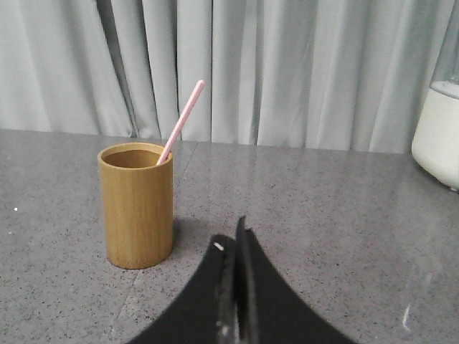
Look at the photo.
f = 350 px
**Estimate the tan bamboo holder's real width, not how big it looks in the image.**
About 7.7 centimetres.

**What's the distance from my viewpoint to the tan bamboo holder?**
Close to 37.3 centimetres.

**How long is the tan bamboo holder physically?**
Around 14.9 centimetres long.

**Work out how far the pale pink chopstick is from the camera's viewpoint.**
I'd say 40.1 centimetres.

